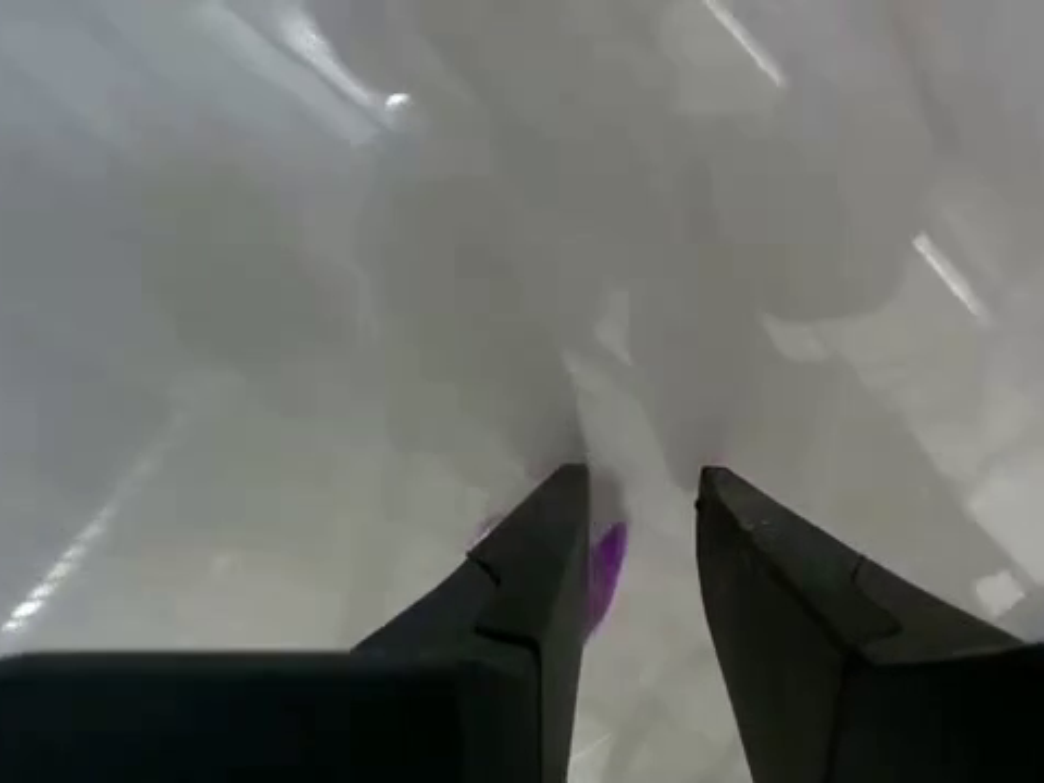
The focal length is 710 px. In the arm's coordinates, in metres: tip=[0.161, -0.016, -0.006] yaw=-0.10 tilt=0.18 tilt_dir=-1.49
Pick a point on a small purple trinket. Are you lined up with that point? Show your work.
Small purple trinket: pixel (607, 562)
Going straight down, the gripper lands at: (657, 491)
Gap right in the picture ≈ -0.008 m
Gap up in the picture ≈ -0.014 m
Picture right, in the arm's axes = (cos(yaw), sin(yaw)) = (cos(-0.10), sin(-0.10)) = (0.995, -0.100)
Picture up, in the arm's axes = (-sin(yaw), cos(yaw)) = (0.100, 0.995)
Move = gap right × picture right + gap up × picture up = -0.008 × (0.995, -0.100) + (-0.014) × (0.100, 0.995) = (-0.009, -0.013) m
Target = tip + move = (0.161, -0.016) + (-0.009, -0.013) = (0.152, -0.029) m
Length of the move = √((-0.009)² + (-0.013)²) = 0.016 m
Lined up (within 0.02 m)? 0.016 < 0.02, so yes
